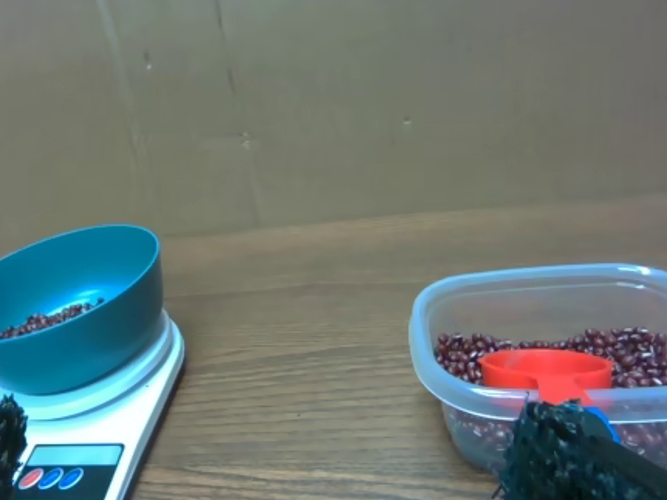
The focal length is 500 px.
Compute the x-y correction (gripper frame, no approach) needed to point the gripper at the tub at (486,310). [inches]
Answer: Move 5.6 inches to the right and 4.3 inches down.
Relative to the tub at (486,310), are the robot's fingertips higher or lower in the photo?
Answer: In the photo, the robot's fingertips appear lower than the tub at (486,310).
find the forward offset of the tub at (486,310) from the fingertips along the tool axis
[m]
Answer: That'd be 0.215 meters.
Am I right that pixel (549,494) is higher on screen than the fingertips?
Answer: No.
